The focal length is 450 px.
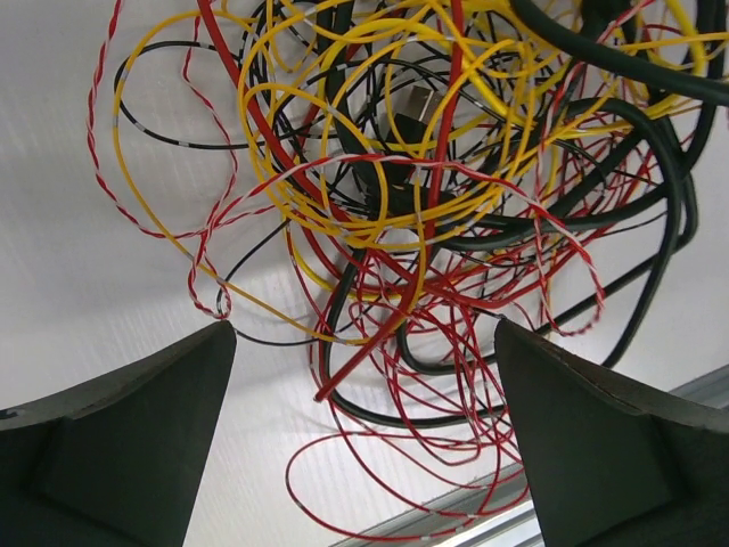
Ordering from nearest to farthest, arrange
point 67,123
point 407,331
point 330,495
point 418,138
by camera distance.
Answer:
point 67,123 < point 418,138 < point 407,331 < point 330,495

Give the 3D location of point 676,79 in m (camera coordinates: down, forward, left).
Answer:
(-0.064, 0.131, -0.100)

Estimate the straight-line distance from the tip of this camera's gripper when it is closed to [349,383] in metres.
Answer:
0.079

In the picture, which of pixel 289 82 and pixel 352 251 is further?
pixel 352 251

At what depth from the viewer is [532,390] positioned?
11.4 centimetres

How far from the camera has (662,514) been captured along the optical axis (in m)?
0.065

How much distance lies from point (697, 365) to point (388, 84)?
0.984 ft

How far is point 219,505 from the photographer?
0.225 m

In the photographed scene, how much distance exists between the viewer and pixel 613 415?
3.02 inches

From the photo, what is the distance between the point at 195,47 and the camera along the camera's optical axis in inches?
6.12

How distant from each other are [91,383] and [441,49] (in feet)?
0.560

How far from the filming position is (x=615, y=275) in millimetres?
248

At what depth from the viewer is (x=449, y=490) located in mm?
274

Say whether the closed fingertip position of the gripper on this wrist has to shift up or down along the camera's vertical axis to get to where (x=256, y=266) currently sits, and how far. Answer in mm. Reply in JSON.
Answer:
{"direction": "up", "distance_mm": 26}

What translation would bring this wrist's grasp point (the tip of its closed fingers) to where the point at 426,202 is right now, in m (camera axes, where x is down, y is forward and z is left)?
(-0.048, 0.008, -0.029)

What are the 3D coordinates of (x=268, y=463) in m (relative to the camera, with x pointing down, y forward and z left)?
(0.088, 0.225, 0.041)

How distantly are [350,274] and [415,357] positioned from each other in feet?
0.202

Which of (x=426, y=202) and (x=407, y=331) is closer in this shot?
(x=426, y=202)

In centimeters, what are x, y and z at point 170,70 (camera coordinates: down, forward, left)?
(-7.6, 15.6, 6.2)

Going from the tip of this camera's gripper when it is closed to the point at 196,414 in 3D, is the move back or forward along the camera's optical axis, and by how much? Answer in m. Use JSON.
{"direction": "back", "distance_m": 0.029}

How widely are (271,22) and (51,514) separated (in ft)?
0.517

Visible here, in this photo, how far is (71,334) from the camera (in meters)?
0.176

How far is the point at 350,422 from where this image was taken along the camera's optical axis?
0.231m

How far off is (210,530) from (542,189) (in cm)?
23.7

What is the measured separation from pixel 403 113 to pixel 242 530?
22.0 centimetres

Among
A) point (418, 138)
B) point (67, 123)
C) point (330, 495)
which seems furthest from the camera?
point (330, 495)

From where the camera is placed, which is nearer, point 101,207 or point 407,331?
point 101,207
